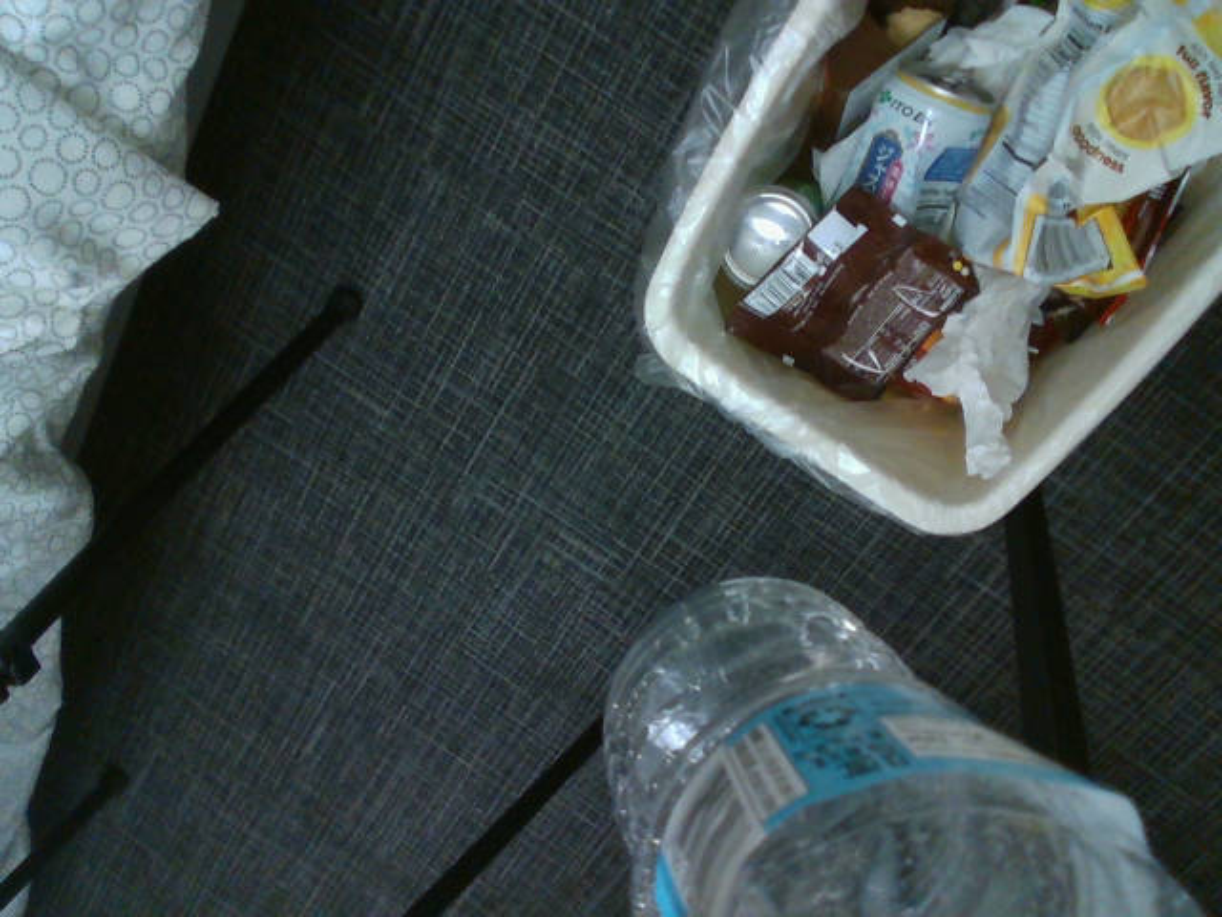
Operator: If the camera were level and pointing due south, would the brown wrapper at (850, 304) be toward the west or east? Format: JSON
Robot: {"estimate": "west"}
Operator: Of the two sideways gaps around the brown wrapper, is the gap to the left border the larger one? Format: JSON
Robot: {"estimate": "yes"}
